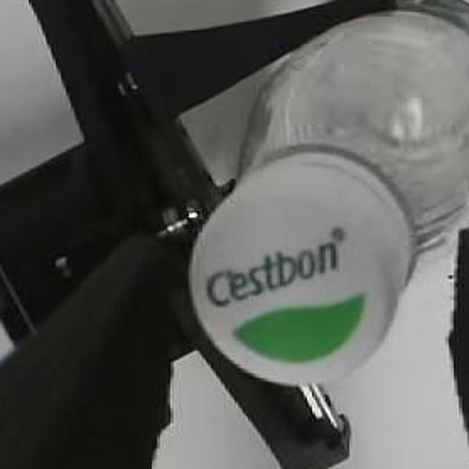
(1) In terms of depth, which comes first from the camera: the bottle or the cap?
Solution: the cap
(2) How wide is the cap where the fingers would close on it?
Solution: 0.032 m
